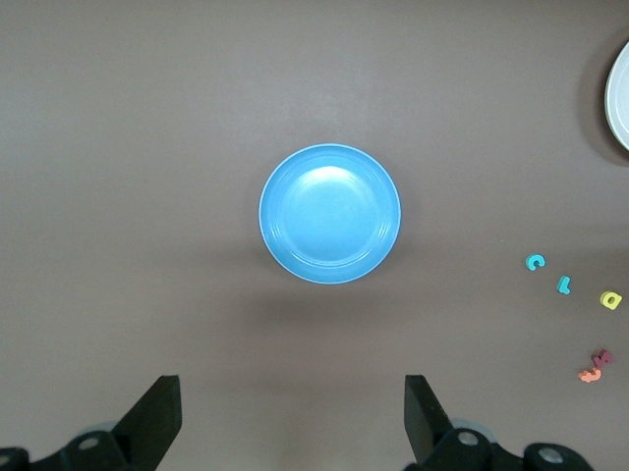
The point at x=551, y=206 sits fifty-five centimetres from the camera.
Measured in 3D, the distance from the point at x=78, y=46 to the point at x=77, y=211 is twenty-three centimetres.
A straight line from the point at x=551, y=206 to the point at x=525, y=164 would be eight centimetres long.
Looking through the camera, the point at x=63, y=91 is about fifty-three centimetres away.
